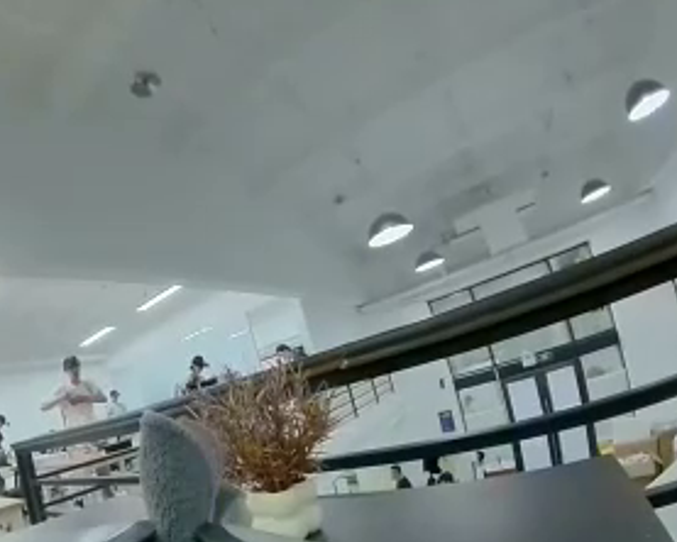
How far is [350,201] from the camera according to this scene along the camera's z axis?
5.960m

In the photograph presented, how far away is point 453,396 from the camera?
25.178 ft

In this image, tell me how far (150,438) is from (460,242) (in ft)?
23.693

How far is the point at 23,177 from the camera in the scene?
2025 mm

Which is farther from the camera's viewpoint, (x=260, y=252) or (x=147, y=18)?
(x=260, y=252)

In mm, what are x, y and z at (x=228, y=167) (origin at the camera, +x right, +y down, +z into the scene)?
(-1208, -1250, 4265)

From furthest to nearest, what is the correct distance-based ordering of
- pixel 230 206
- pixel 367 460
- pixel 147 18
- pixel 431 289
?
pixel 431 289
pixel 230 206
pixel 147 18
pixel 367 460

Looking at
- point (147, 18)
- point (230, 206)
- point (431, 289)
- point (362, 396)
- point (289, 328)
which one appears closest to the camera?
point (147, 18)

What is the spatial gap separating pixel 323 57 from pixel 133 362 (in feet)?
17.972

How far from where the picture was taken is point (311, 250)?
614.9 centimetres

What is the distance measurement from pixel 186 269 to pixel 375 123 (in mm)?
2863

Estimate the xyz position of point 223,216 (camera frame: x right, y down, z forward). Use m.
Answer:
(-1.264, -0.661, 4.171)

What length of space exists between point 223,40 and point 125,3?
87.6 centimetres

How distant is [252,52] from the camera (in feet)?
10.114

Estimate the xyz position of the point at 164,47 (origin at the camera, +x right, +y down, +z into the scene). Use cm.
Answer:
(-118.7, -183.8, 259.2)

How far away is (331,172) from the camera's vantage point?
5.143 m

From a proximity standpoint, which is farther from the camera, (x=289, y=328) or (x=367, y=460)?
(x=289, y=328)

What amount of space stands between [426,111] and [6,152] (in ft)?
14.812

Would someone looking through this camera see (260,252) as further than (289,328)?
No

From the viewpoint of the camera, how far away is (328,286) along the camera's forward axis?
6.443 meters

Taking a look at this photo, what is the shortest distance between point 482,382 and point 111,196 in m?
7.546

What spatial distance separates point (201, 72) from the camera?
2989 mm

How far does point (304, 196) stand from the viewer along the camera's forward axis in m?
5.400
